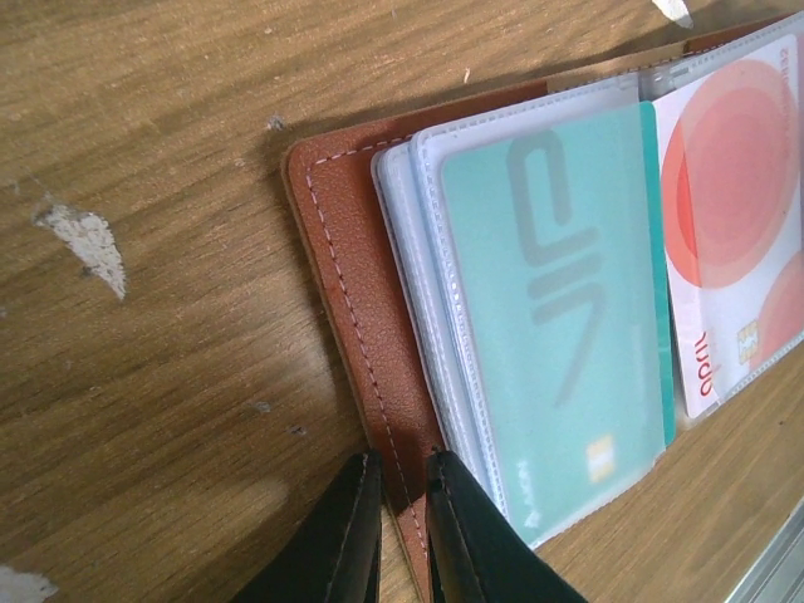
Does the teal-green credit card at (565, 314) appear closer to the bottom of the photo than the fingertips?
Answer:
Nope.
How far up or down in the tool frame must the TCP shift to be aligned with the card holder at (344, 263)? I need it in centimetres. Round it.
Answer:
4 cm up.
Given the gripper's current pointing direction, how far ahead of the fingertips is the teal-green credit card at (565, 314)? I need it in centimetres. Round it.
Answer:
2 cm.
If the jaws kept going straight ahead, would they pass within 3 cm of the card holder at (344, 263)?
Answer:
Nope.
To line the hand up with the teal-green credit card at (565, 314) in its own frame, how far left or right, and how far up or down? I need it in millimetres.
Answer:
33 mm to the right, then 27 mm up.
